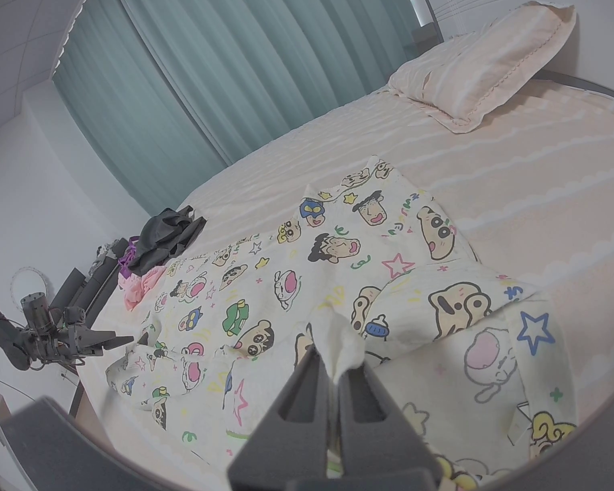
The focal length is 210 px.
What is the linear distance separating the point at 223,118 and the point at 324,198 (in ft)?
5.202

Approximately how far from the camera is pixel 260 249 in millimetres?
333

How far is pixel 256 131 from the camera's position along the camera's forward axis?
1465 mm

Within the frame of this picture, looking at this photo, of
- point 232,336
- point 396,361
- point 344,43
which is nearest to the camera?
point 396,361

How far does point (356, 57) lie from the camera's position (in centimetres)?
101.9

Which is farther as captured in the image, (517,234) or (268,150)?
(268,150)

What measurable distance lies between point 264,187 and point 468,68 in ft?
1.810

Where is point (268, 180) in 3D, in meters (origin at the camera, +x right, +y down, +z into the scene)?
(-0.116, -0.189, 0.589)

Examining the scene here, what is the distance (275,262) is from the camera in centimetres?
28.6

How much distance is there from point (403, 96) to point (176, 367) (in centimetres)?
85.9

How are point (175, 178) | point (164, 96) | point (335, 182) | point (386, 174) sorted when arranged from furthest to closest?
point (175, 178)
point (164, 96)
point (335, 182)
point (386, 174)

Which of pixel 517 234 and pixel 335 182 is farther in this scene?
pixel 335 182

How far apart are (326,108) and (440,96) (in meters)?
1.168

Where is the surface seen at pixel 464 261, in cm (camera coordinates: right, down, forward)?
(11.8, 1.4, 13.0)

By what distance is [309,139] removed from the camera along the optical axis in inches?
28.15

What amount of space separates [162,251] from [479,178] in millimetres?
789

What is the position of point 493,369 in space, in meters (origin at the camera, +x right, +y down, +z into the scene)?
(0.109, 0.077, 0.084)

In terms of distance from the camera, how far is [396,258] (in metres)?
0.183

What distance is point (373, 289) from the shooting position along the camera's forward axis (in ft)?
0.573

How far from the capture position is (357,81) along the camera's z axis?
43.82 inches

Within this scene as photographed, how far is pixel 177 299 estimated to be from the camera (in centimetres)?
37.8

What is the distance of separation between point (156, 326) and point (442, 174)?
528 mm

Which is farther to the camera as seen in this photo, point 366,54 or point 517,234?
point 366,54
